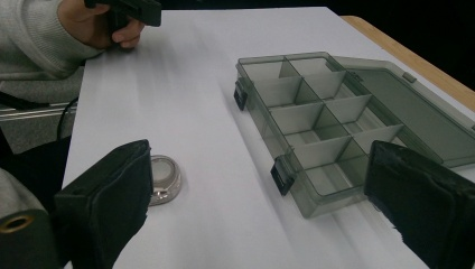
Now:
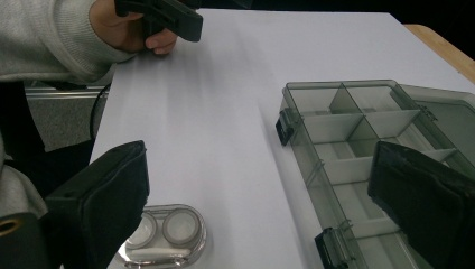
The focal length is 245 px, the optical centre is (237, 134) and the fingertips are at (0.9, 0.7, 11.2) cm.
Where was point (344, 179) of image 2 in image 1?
[293, 129]
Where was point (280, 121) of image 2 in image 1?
[236, 90]
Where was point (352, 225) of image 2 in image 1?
[294, 149]
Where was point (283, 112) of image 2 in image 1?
[238, 82]
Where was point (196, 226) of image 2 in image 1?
[172, 170]
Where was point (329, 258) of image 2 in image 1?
[280, 178]
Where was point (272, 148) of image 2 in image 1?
[232, 113]
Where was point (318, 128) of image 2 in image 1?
[268, 91]
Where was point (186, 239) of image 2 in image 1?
[164, 179]
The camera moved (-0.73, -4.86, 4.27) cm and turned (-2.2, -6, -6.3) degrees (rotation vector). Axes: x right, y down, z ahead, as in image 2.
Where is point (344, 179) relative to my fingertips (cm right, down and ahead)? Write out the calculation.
Same point in image 1: (293, 129)
Lens distortion: small
With the camera's turn undone = (293, 129) rotated by (2.2, 6, 6.3) degrees = (322, 127)
Disparity in y = 127 - 179 = -52 px
Pixels from centre = 127 - 134 = -7 px
Depth = (focal length × move down - pixels from centre × move ahead) / disparity = (245 × (-4.86) - (-7) × 4.27) / (-52) = (-1190.7 - (-29.89)) / (-52) = -1160.81 / (-52) = 22.3 cm
Right of the camera ≈ 9.9 cm
Down from the camera ≈ 4.2 cm
Offset = (right, down, depth) - fingertips = (9.9, 4.2, 22.3) - (0.9, 0.7, 11.2) = (9.0, 3.5, 11.1) cm
Between the fingers? no
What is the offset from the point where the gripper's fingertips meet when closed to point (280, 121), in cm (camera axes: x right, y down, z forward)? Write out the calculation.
Same point in image 1: (236, 90)
Lens distortion: small
With the camera's turn undone = (236, 90) rotated by (2.2, 6, 6.3) degrees = (267, 82)
Disparity in y = 82 - 121 = -39 px
Pixels from centre = 82 - 134 = -52 px
Depth = (focal length × move down - pixels from centre × move ahead) / disparity = (245 × (-4.86) - (-52) × 4.27) / (-39) = (-1190.7 - (-222.04)) / (-39) = -968.66 / (-39) = 24.8 cm
Right of the camera = (x - centre x) × depth / focal length = (280 - 237) × 24.8 / 245 = 4.4 cm
Down from the camera = (y - centre y) × depth / focal length = (121 - 134) × 24.8 / 245 = -1.3 cm
Offset = (right, down, depth) - fingertips = (4.4, -1.3, 24.8) - (0.9, 0.7, 11.2) = (3.5, -2.0, 13.6) cm
Between the fingers? no
